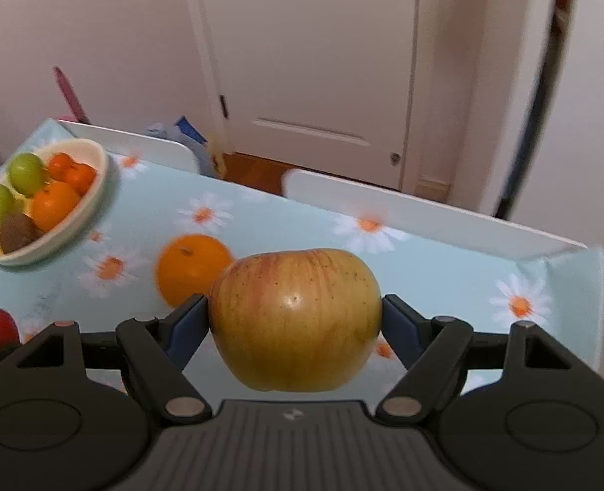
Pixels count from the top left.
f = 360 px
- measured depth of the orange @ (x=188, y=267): 24 cm
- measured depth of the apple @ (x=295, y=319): 11 cm
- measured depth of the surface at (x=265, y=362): 11 cm
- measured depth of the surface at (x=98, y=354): 8 cm
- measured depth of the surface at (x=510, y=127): 27 cm
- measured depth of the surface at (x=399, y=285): 27 cm
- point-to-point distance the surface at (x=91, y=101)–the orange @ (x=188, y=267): 97 cm
